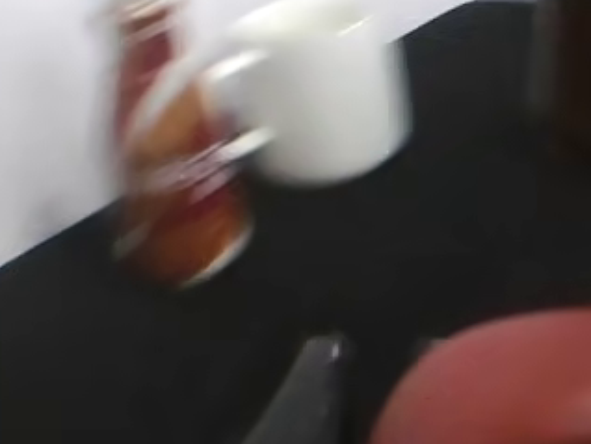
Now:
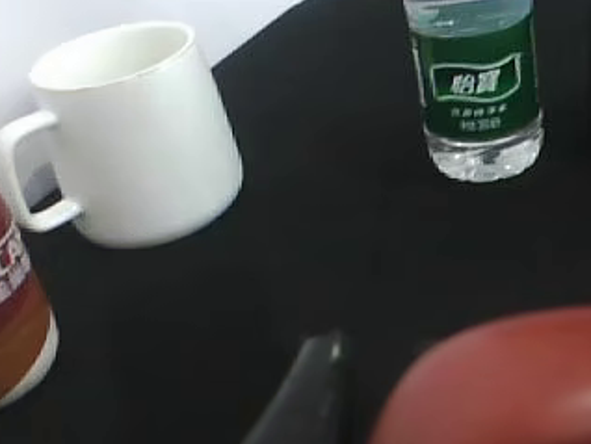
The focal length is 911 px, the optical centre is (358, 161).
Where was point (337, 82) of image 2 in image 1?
[490, 77]
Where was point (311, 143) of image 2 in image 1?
[462, 123]
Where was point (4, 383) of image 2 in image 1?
[194, 266]
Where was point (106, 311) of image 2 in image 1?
[276, 228]
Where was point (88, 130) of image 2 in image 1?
[281, 76]
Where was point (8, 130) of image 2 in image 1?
[219, 65]
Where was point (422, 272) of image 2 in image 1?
[553, 237]
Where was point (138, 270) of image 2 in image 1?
[303, 201]
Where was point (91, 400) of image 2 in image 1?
[261, 290]
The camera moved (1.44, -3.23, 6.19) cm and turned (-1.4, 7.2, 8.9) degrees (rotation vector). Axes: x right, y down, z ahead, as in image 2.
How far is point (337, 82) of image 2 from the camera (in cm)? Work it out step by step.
Same point in image 1: (490, 77)
Lens distortion: small
With the camera's turn undone = (490, 77) rotated by (1.4, -7.2, -8.9) degrees = (359, 45)
Disparity in y = 45 - 82 = -37 px
Pixels from centre = 45 - 161 = -116 px
Depth = (focal length * move down - pixels from centre * move ahead) / disparity = (911 * (-3.23) - (-116) * 6.19) / (-37) = (-2942.53 - (-718.04)) / (-37) = -2224.49 / (-37) = 60.1 cm
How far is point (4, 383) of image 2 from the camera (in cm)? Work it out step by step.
Same point in image 1: (194, 266)
Lens distortion: small
With the camera's turn undone = (194, 266) rotated by (1.4, -7.2, -8.9) degrees = (91, 280)
Disparity in y = 280 - 383 = -103 px
Pixels from centre = 280 - 161 = 119 px
Depth = (focal length * move down - pixels from centre * move ahead) / disparity = (911 * (-3.23) - 119 * 6.19) / (-103) = (-2942.53 - 736.61) / (-103) = -3679.14 / (-103) = 35.7 cm
